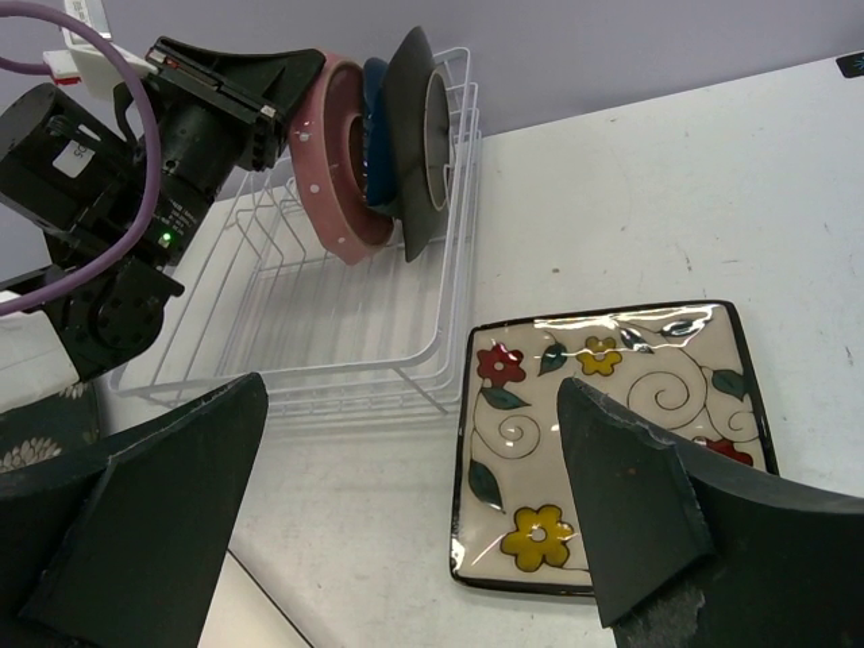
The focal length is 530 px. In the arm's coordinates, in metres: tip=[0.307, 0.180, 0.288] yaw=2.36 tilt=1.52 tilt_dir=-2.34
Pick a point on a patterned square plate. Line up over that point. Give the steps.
Patterned square plate: pixel (672, 361)
Going straight down, the gripper lands at: (570, 574)
Gap right in the picture: about 0.098 m
Gap up in the picture: about 0.142 m
Picture right, in the arm's axes = (cos(yaw), sin(yaw)) = (cos(2.36), sin(2.36)) = (-0.710, 0.704)
Picture up, in the arm's axes = (-sin(yaw), cos(yaw)) = (-0.704, -0.710)
Move = gap right * picture right + gap up * picture up = 0.098 * (-0.710, 0.704) + 0.142 * (-0.704, -0.710) = (-0.170, -0.032) m
Target = tip + move = (0.307, 0.180) + (-0.170, -0.032) = (0.137, 0.148) m
Distance to move = sqrt((-0.170)^2 + (-0.032)^2) = 0.173 m
Lined up already (within 0.02 m)? 0.173 >= 0.02, so no
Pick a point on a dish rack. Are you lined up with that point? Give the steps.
Dish rack: pixel (346, 343)
Going straight down, the gripper lands at: (570, 574)
Gap right in the picture: about -0.191 m
Gap up in the picture: about 0.233 m
Picture right, in the arm's axes = (cos(yaw), sin(yaw)) = (cos(2.36), sin(2.36)) = (-0.710, 0.704)
Picture up, in the arm's axes = (-sin(yaw), cos(yaw)) = (-0.704, -0.710)
Move = gap right * picture right + gap up * picture up = -0.191 * (-0.710, 0.704) + 0.233 * (-0.704, -0.710) = (-0.028, -0.300) m
Target = tip + move = (0.307, 0.180) + (-0.028, -0.300) = (0.279, -0.120) m
Distance to move = sqrt((-0.028)^2 + (-0.300)^2) = 0.301 m
Lined up (within 0.02 m)? 0.301 >= 0.02, so no
